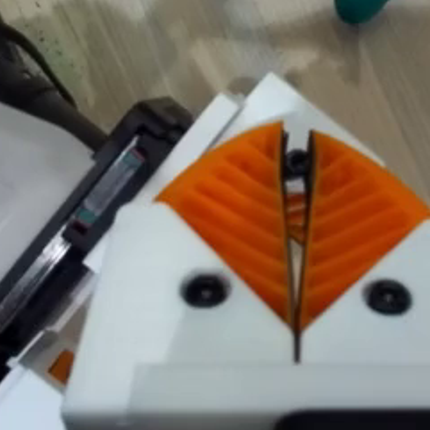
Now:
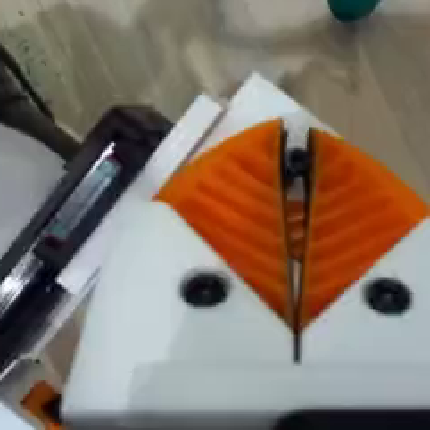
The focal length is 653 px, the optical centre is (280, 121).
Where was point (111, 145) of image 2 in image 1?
[135, 138]
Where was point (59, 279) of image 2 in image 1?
[85, 260]
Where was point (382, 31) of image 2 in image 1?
[383, 29]
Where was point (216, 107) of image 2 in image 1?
[233, 106]
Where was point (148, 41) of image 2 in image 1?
[161, 35]
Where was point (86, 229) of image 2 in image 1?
[112, 215]
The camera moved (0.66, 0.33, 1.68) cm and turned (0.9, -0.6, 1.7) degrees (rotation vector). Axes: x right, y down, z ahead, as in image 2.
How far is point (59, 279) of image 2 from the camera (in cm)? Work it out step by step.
In image 1: (85, 260)
Lens distortion: small
With the camera's turn undone = (85, 260) rotated by (-0.9, 0.6, -1.7) degrees = (96, 276)
Disparity in x = 96 − 59 = 37 px
Pixels from centre = 96 − 280 = -184 px
Depth = (focal length × move right − pixels from centre × move ahead) / disparity = (653 × 0.66 − (-184) × 1.68) / 37 = (430.98 − (-309.12)) / 37 = 740.1 / 37 = 20.0 cm
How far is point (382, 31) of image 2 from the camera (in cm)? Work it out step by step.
In image 1: (383, 29)
Lens distortion: small
With the camera's turn undone = (383, 29) rotated by (-0.9, 0.6, -1.7) degrees = (387, 36)
Disparity in x = 387 − 382 = 5 px, too small to triangulate
Estimated depth ≈ 36.1 cm
